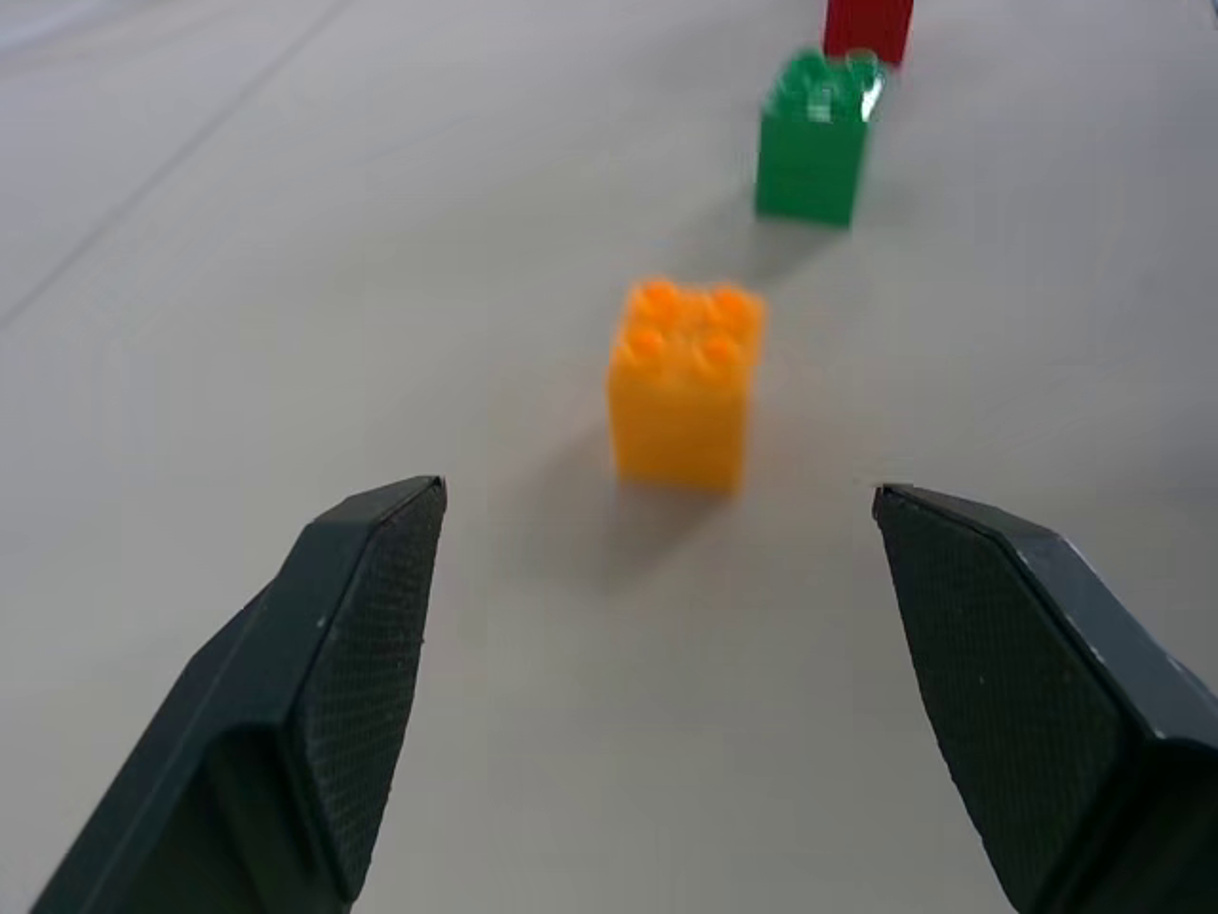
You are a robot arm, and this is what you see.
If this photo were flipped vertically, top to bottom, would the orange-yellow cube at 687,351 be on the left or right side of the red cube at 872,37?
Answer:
left
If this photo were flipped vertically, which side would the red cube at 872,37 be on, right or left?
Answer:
right
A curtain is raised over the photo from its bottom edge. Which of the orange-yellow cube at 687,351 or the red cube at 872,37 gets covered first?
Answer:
the orange-yellow cube
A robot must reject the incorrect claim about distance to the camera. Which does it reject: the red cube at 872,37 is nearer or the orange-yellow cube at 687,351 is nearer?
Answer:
the red cube is nearer
